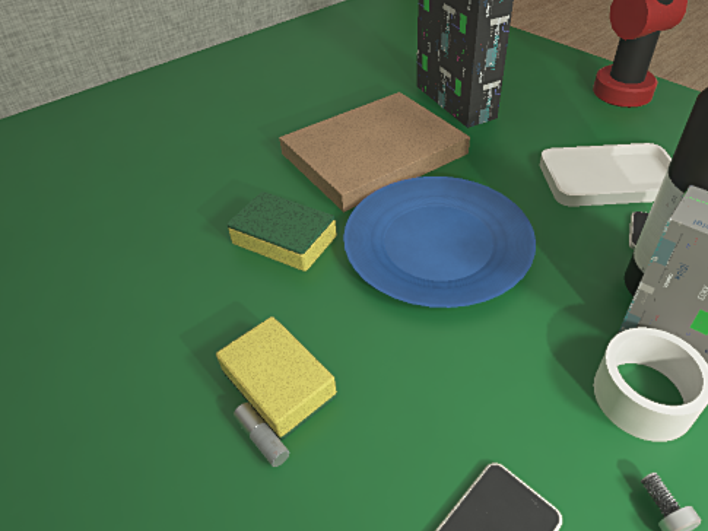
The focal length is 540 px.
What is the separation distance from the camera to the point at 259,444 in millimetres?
502

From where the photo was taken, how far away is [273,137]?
34.57 inches

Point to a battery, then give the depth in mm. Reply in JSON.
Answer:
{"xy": [262, 435], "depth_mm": 504}

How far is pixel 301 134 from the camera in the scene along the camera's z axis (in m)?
0.82

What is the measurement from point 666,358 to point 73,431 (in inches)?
22.62

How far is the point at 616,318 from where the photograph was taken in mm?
587

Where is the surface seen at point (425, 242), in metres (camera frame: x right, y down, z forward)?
(0.091, -0.029, 0.683)

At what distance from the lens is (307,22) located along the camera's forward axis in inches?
47.29

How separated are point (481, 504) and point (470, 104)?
59.7 cm

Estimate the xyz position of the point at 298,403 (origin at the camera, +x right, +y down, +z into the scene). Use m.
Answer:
(-0.049, 0.124, 0.506)

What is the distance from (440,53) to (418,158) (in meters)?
0.22

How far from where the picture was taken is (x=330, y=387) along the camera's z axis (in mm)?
526

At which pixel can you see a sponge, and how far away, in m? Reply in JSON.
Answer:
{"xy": [278, 377], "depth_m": 0.527}

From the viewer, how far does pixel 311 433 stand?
521 mm

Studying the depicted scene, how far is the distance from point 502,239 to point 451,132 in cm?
22.2

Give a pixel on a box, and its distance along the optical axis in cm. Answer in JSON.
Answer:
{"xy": [462, 38], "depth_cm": 79.1}

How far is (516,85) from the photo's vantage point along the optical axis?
96.0cm
